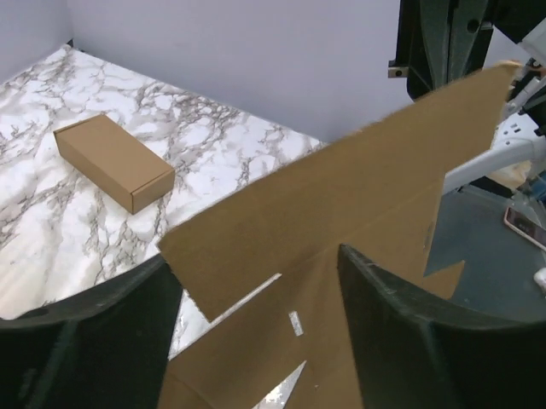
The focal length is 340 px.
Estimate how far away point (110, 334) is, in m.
0.087
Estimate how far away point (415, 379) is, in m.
0.074
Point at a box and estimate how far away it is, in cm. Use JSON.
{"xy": [95, 145], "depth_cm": 55.0}
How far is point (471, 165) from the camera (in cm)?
51.4
